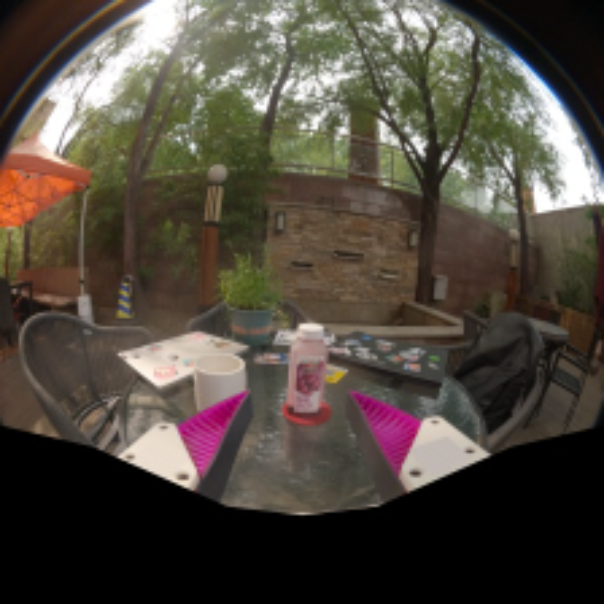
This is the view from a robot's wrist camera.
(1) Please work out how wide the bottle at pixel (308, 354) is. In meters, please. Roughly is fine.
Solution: 0.06 m
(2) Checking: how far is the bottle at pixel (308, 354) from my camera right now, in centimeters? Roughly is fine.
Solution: 36 cm
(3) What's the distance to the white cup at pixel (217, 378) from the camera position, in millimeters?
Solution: 326 mm
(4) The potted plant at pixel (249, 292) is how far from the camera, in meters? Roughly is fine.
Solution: 0.68 m
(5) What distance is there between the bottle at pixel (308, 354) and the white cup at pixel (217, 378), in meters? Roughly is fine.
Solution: 0.15 m
